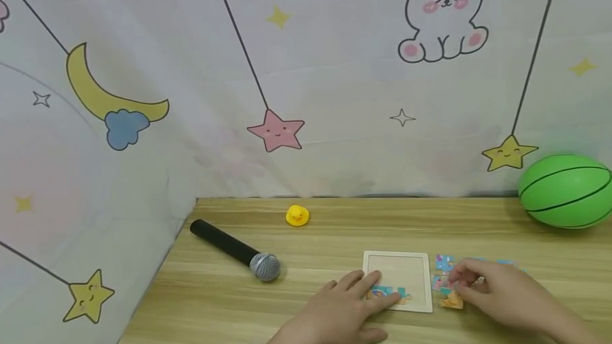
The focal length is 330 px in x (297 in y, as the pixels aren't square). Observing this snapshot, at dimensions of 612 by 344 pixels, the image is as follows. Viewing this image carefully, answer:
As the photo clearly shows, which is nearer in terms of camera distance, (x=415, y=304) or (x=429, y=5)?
(x=429, y=5)

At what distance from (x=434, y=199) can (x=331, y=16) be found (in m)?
0.430

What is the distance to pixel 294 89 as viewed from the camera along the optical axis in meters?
0.525

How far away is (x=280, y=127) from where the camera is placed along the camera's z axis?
0.581m

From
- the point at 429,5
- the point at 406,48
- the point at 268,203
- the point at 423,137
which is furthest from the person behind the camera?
the point at 268,203

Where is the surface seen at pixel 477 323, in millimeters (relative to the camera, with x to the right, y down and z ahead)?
(246, 241, 471)

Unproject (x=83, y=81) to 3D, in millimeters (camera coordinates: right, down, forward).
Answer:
(-359, -162, 541)

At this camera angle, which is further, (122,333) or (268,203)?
(268,203)

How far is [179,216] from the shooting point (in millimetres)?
727

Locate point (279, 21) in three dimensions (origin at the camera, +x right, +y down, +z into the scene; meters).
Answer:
(-0.036, -0.229, 0.452)

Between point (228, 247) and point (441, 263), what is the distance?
39.1cm

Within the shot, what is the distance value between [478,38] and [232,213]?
56.7 centimetres

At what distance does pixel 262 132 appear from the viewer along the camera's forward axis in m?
0.592

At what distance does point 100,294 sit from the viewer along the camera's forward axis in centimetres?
53.7

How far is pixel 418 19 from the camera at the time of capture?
0.411 meters

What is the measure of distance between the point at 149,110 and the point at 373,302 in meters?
0.533

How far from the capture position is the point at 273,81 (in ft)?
1.698

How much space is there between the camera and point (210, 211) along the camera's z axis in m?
0.736

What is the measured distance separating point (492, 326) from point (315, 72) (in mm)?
481

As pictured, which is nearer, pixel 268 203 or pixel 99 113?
pixel 99 113

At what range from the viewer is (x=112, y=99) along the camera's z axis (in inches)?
23.17

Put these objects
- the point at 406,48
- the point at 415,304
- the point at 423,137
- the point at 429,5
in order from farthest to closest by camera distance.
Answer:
the point at 423,137 → the point at 415,304 → the point at 406,48 → the point at 429,5

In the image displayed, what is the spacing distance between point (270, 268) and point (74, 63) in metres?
0.485
